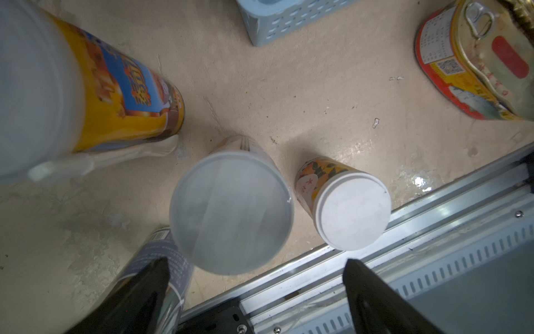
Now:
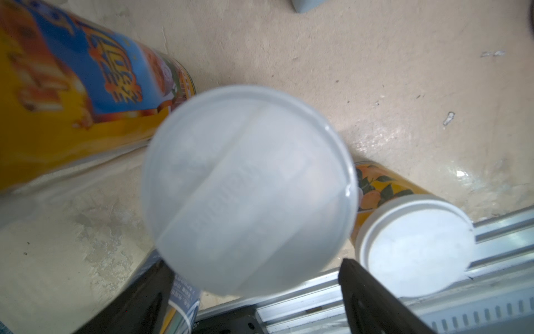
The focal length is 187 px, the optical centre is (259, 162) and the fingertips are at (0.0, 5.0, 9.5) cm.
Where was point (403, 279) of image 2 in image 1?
[348, 235]
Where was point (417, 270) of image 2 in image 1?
[356, 226]
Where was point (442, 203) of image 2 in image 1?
[365, 174]
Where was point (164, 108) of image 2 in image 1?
[163, 113]
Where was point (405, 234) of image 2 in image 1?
[343, 199]
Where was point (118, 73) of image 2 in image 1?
[138, 84]
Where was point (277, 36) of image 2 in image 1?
[246, 63]
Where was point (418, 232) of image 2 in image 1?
[352, 196]
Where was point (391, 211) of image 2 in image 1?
[332, 183]
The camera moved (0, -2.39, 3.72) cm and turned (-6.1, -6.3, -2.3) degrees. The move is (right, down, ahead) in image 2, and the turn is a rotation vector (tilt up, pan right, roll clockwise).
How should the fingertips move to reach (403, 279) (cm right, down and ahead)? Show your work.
Match in image 1: (348, 235)
Lens distortion: small
With the camera's turn undone = (348, 235) rotated by (6.1, 6.3, 2.3) degrees = (368, 220)
Disparity in y = 220 - 279 = -59 px
Pixels from centre = 220 - 162 = 58 px
Depth = (focal length · move down - pixels from centre · move ahead) / disparity = (187 · (-2.39) - 58 · 3.72) / (-59) = (-446.93 - 215.76) / (-59) = -662.69 / (-59) = 11.2 cm
Right of the camera ≈ 8.7 cm
Down from the camera ≈ 6.6 cm
Offset = (right, down, depth) - fingertips = (8.7, 6.6, 11.2) - (0.0, 5.0, 9.5) = (8.7, 1.6, 1.7) cm
Between the fingers? no
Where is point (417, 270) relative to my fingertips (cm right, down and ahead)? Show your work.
Match in image 1: (356, 226)
Lens distortion: small
With the camera's turn undone = (356, 226) rotated by (6.1, 6.3, 2.3) degrees = (378, 212)
Disparity in y = 212 - 270 = -58 px
Pixels from centre = 212 - 162 = 50 px
Depth = (focal length · move down - pixels from centre · move ahead) / disparity = (187 · (-2.39) - 50 · 3.72) / (-58) = (-446.93 - 186) / (-58) = -632.93 / (-58) = 10.9 cm
Right of the camera ≈ 9.3 cm
Down from the camera ≈ 5.9 cm
Offset = (right, down, depth) - fingertips = (9.3, 5.9, 10.9) - (0.0, 5.0, 9.5) = (9.3, 0.9, 1.4) cm
Between the fingers? no
